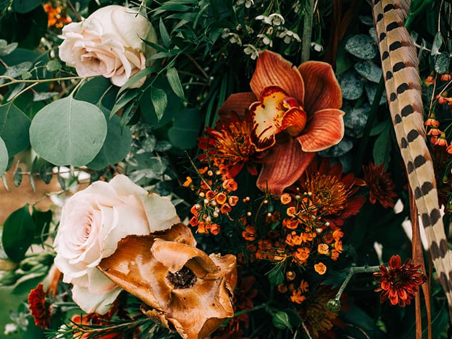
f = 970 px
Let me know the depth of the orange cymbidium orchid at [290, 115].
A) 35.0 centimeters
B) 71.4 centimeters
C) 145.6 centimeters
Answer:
B) 71.4 centimeters
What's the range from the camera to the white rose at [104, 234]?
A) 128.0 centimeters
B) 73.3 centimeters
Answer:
B) 73.3 centimeters
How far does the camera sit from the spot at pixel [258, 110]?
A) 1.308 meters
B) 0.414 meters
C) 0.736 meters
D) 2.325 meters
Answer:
C) 0.736 meters
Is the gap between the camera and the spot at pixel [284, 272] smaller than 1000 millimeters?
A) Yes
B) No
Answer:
A) Yes
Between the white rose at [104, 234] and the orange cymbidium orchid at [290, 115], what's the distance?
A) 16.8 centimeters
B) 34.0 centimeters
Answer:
A) 16.8 centimeters
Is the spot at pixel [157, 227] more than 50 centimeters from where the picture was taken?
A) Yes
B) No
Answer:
A) Yes
